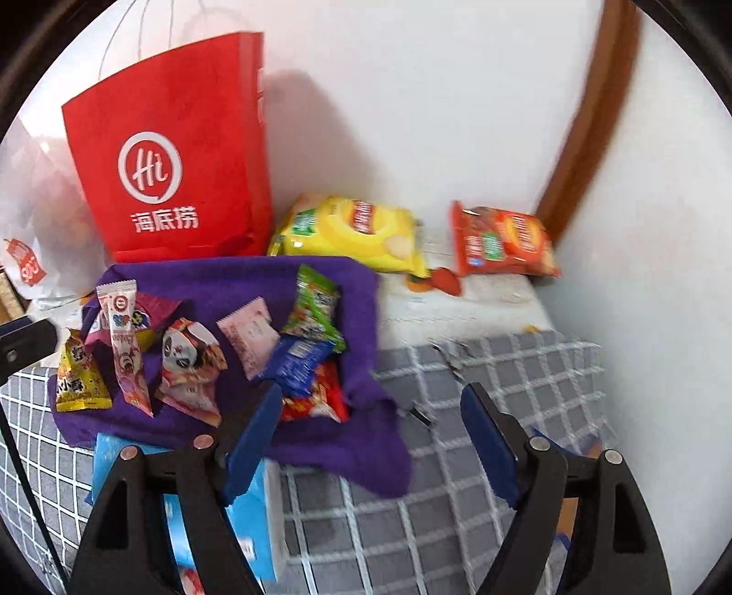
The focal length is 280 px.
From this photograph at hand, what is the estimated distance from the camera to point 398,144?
33.9 centimetres

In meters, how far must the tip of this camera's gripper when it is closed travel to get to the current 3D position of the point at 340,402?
0.10

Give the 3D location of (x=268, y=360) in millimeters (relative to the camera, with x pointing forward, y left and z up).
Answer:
(215, 83, -40)

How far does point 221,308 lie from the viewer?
10.94 inches

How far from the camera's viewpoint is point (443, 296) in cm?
34.3

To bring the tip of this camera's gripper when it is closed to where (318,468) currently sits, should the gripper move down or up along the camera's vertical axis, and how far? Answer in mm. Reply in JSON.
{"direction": "down", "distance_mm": 91}

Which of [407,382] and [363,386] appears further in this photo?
[407,382]

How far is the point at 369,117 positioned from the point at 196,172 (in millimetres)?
224

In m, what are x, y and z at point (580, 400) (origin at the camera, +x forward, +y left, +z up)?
(0.270, -0.261, -0.111)

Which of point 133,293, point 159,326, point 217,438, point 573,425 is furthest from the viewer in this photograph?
point 573,425

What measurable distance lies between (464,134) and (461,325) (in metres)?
0.27

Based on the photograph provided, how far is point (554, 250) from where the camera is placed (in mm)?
453

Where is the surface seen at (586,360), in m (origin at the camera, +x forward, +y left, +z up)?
(0.312, -0.305, -0.070)

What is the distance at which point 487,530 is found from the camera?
17.5cm

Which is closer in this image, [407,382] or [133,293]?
[133,293]

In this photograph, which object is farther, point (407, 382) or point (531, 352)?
point (531, 352)

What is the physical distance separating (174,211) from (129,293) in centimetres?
11.0

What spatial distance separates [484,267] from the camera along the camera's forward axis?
14.53 inches

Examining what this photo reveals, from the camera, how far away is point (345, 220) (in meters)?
0.33

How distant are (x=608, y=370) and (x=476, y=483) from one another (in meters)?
0.32

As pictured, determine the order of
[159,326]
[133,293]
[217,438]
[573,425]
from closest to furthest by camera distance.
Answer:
1. [217,438]
2. [133,293]
3. [159,326]
4. [573,425]

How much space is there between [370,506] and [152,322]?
257 mm

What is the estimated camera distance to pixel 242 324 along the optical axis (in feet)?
0.83

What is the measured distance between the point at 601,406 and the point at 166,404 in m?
0.52

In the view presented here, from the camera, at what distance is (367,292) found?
286 mm

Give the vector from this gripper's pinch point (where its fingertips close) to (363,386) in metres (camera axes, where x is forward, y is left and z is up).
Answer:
(0.086, 0.008, -0.022)

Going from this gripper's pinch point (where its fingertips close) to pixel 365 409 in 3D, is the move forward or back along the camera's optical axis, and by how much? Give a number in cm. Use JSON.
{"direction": "forward", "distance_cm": 7.7}
